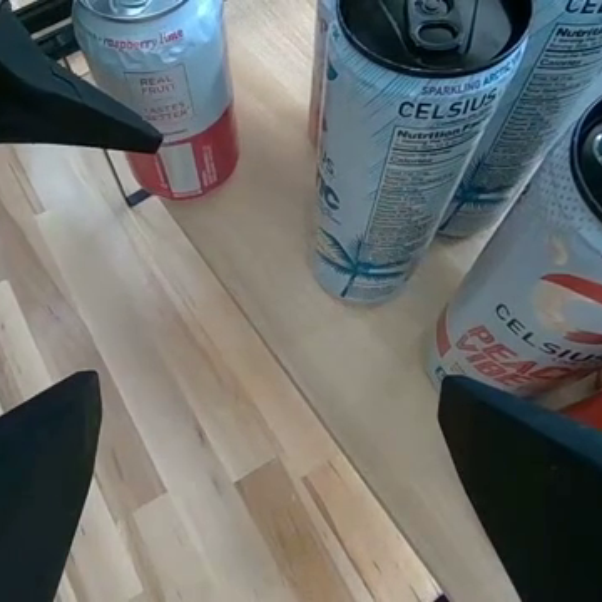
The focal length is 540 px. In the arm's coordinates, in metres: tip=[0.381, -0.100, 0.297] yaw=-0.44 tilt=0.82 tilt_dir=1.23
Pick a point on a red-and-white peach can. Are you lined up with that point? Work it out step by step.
Red-and-white peach can: pixel (601, 251)
Going straight down, the gripper lands at: (293, 517)
Error right in the image ≈ 0.077 m
Error up in the image ≈ 0.036 m
Image right, in the arm's axes = (cos(yaw), sin(yaw)) = (cos(-0.44), sin(-0.44)) = (0.905, -0.426)
Image up, in the arm's axes = (-sin(yaw), cos(yaw)) = (0.426, 0.905)
Move = error right × image right + error up × image up = 0.077 × (0.905, -0.426) + 0.036 × (0.426, 0.905) = (0.085, 0.000) m
Target = tip + move = (0.381, -0.100) + (0.085, 0.000) = (0.466, -0.100) m
Distance to move = √(0.085² + 0.000²) = 0.085 m
Lined up (within 0.02 m)? 0.085 ≥ 0.02, so no
